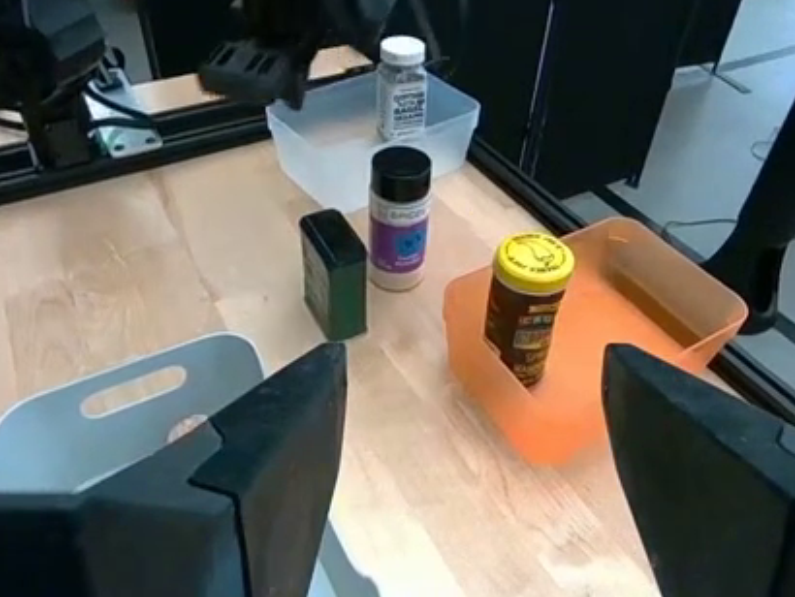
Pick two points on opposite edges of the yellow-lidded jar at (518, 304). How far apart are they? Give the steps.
Real size ~ 4.2 cm
Edge pixels: (490, 297), (555, 315)
Size in the image = sqrt((555 - 490)**2 + (315 - 297)**2) = 67 px
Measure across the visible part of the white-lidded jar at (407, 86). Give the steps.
Real size ~ 5.0 cm
Edge pixels: (379, 88), (427, 86)
Size in the image = sqrt((427 - 379)**2 + (88 - 86)**2) = 48 px
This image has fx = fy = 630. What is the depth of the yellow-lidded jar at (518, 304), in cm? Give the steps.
Depth = focal length * real size / size in the image = 630 * 4.2 / 67 = 39.5 cm
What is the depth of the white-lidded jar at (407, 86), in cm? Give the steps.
Depth = focal length * real size / size in the image = 630 * 5.0 / 48 = 65.6 cm
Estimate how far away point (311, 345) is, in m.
0.47
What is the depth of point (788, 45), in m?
3.25
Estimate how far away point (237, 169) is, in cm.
63.1
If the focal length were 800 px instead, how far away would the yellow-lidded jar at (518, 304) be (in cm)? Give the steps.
Depth = focal length * real size / size in the image = 800 * 4.2 / 67 = 50.1 cm
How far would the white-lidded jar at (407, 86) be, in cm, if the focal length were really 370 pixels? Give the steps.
Depth = focal length * real size / size in the image = 370 * 5.0 / 48 = 38.5 cm
